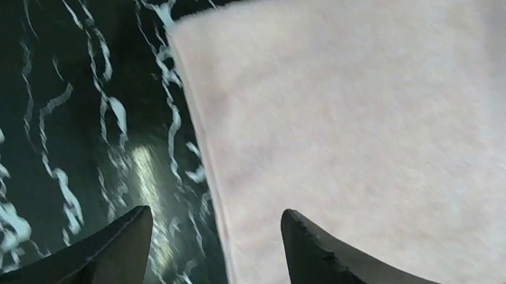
Query: How much distance separates the camera from the pale pink towel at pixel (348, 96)? Use metres. Tell me briefly.
Result: About 0.265 metres.
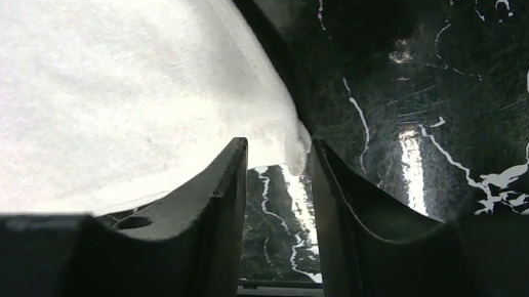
Query: How much distance separates the camera from the white towel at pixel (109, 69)? Use metres. Tell me briefly.
Result: About 0.177 metres.
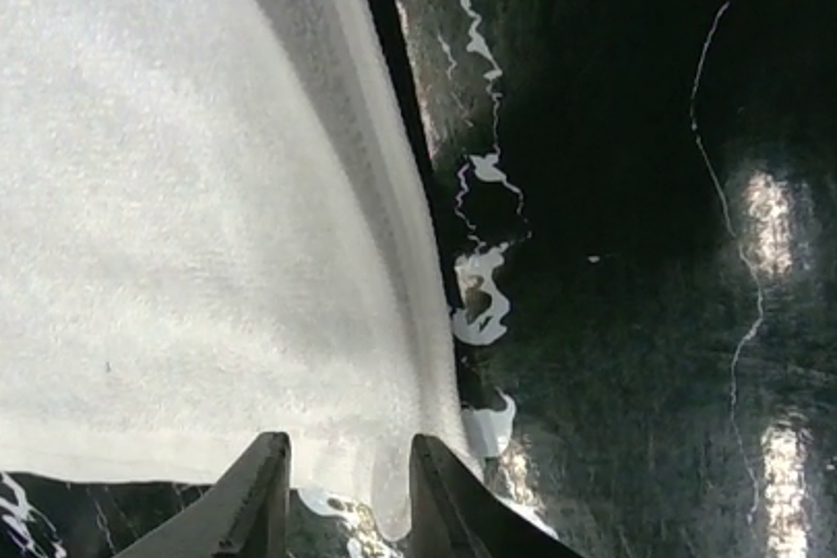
Query: How much distance separates the camera from the white towel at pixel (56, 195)? Use metres. Tell me briefly.
Result: About 0.168 metres.
